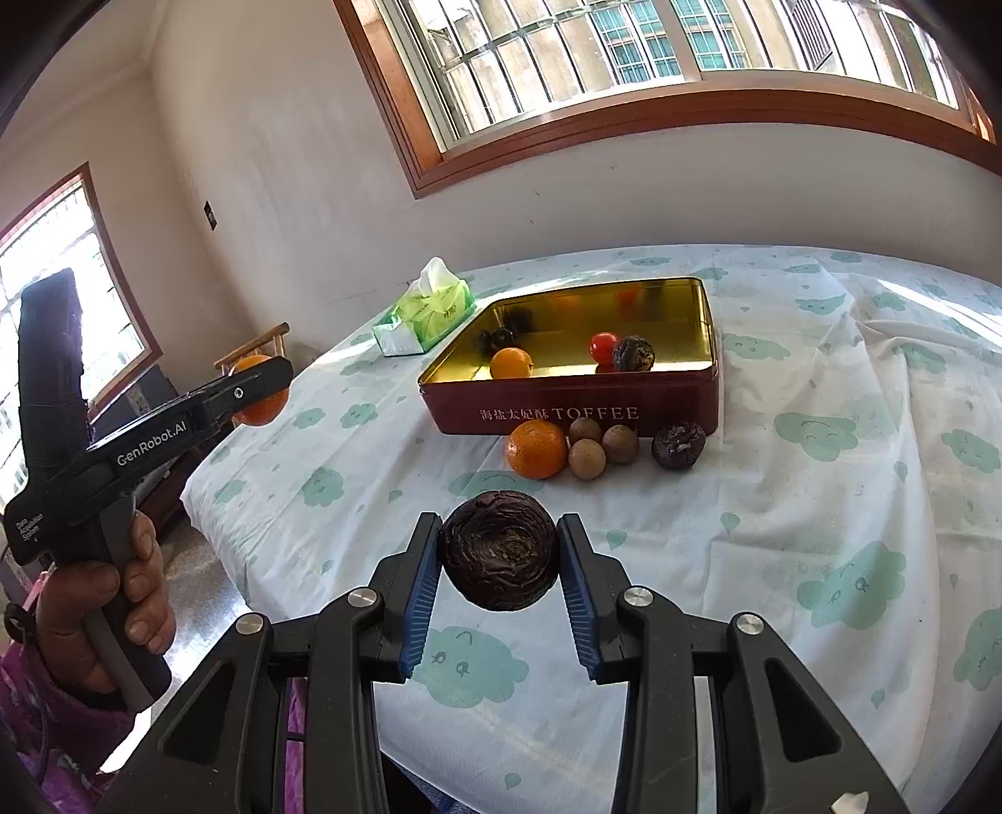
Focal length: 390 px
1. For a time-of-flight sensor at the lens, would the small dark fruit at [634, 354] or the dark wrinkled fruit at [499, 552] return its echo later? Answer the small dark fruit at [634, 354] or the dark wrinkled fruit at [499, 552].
the small dark fruit
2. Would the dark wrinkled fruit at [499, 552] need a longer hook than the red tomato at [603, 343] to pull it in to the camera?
no
